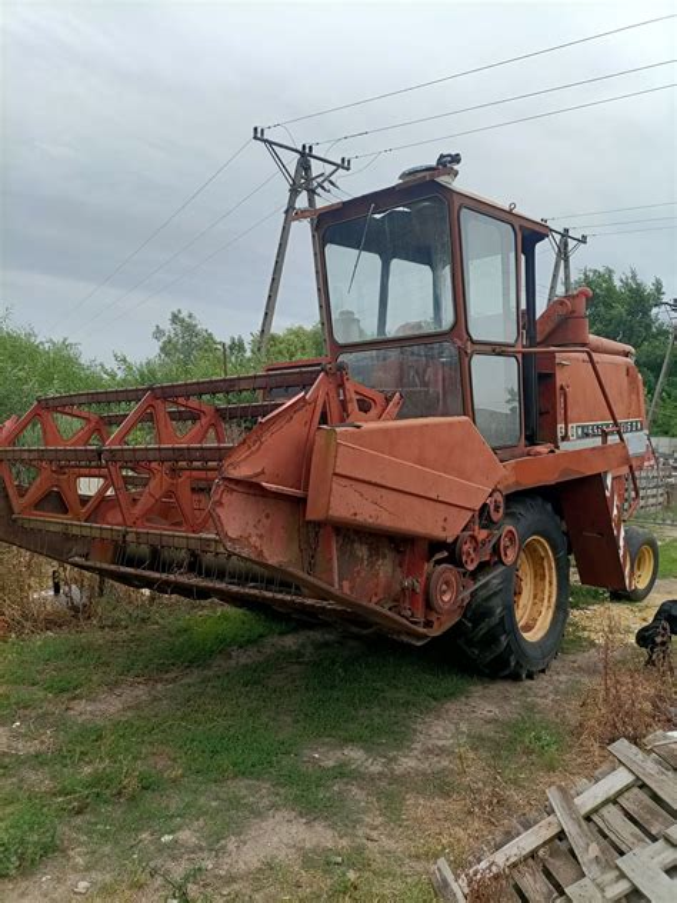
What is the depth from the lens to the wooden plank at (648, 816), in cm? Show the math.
Opposite edges: (625, 792), (665, 831)
Real size across the view ≈ 20.0 cm
Size in the image = sqrt((665 - 625)^2 + (831 - 792)^2) = 56 px
Focal length ≈ 740 px
Depth = focal length * real size / size in the image = 740 * 20.0 / 56 = 264.3 cm
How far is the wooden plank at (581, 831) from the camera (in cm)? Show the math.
Opposite edges: (557, 786), (601, 874)
Real size across the view ≈ 34.1 cm
Size in the image = sqrt((601 - 557)^2 + (874 - 786)^2) = 98 px
Depth = focal length * real size / size in the image = 740 * 34.1 / 98 = 257.5 cm
